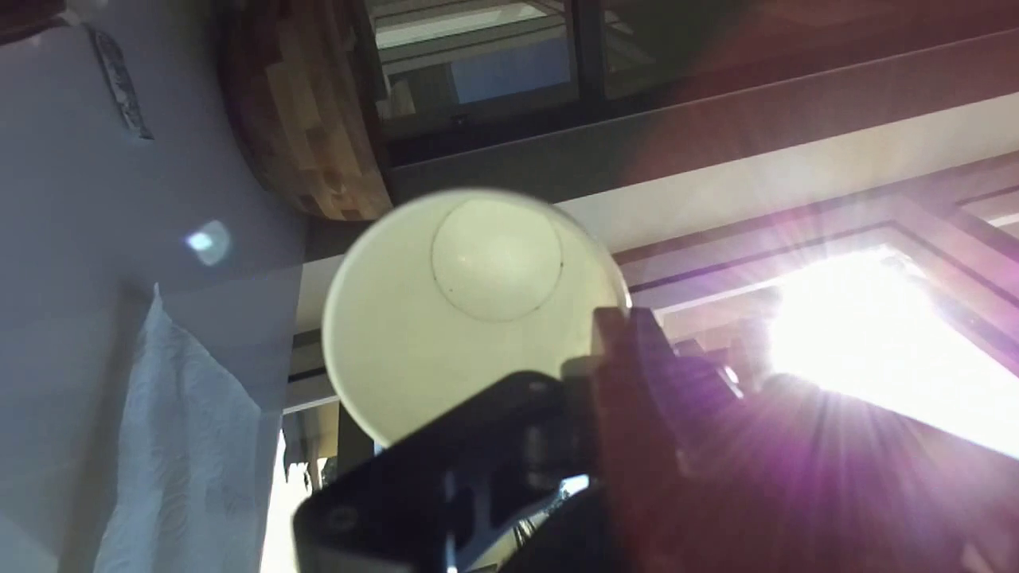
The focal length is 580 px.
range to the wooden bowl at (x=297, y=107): 24 in
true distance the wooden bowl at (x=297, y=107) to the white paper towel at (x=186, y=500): 15 in
